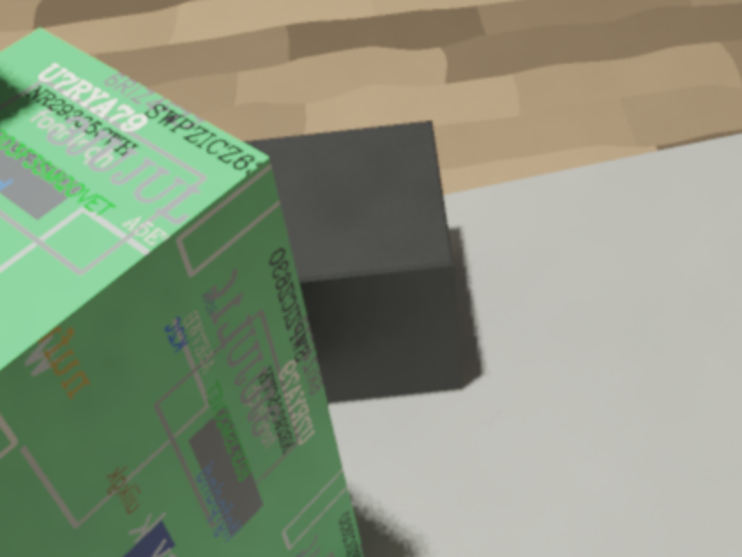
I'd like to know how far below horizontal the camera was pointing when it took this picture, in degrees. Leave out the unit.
49
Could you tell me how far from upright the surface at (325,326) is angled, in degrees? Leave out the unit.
0
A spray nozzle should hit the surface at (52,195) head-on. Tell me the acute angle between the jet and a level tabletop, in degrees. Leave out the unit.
90
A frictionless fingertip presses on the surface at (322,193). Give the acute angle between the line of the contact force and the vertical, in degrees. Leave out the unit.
0
